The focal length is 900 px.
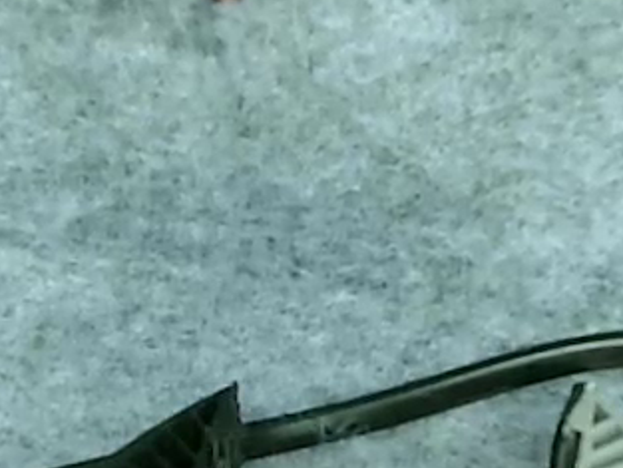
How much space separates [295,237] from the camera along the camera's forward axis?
125 mm

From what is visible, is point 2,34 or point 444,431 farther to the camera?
point 444,431

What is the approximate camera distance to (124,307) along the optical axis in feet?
0.42

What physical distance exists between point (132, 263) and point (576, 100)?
0.210ft

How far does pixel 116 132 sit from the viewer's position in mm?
120

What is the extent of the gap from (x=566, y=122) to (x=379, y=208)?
0.089 ft

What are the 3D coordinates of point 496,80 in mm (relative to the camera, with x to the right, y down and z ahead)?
(24, -20, 120)

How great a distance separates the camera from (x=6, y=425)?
0.436ft

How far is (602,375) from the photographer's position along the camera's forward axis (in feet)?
0.44

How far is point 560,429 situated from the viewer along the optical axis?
118mm

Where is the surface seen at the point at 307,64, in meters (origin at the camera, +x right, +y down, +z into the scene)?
(-0.001, -0.022, 0.118)

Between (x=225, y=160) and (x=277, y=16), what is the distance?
2.0 centimetres

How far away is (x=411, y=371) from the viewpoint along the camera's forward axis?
0.13 metres

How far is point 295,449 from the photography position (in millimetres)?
133

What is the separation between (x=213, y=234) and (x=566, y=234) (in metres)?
0.05

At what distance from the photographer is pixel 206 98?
0.12 m

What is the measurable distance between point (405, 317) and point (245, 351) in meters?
0.02

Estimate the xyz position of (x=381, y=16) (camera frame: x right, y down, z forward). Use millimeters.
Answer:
(9, -27, 117)

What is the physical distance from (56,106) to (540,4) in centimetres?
6.4
